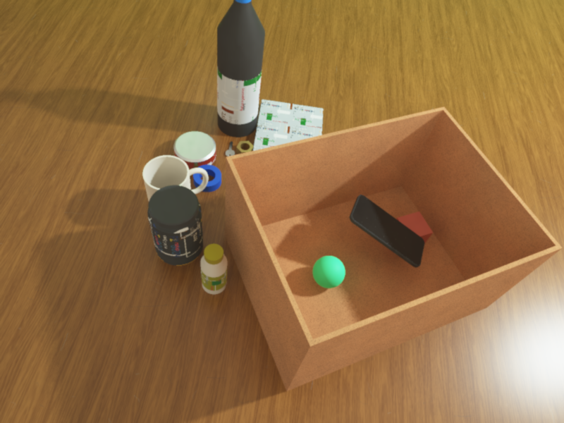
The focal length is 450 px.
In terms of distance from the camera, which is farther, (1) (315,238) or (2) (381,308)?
(1) (315,238)

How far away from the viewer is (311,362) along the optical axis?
58.9 cm

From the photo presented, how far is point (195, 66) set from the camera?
3.609ft

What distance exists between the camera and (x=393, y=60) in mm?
1209

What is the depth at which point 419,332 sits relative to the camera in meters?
0.740

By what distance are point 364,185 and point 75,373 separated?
0.597 metres

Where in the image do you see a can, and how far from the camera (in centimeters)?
[195, 149], 90.3 centimeters

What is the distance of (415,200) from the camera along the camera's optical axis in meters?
0.920

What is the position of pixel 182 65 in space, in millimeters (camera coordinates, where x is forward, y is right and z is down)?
(1097, -245, -360)

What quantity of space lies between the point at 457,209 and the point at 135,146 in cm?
65.2

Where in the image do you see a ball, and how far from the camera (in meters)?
(328, 271), 0.756 meters

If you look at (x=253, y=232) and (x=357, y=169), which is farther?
(x=357, y=169)

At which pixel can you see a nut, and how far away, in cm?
(244, 146), 96.1 cm

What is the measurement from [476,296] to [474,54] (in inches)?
34.01

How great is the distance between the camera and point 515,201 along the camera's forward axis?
68.3cm

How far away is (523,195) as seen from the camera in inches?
38.69

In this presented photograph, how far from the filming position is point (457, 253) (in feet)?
2.755

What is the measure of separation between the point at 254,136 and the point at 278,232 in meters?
0.254

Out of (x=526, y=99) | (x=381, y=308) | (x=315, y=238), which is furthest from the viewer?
(x=526, y=99)

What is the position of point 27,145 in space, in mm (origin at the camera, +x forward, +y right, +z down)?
(903, -516, -133)
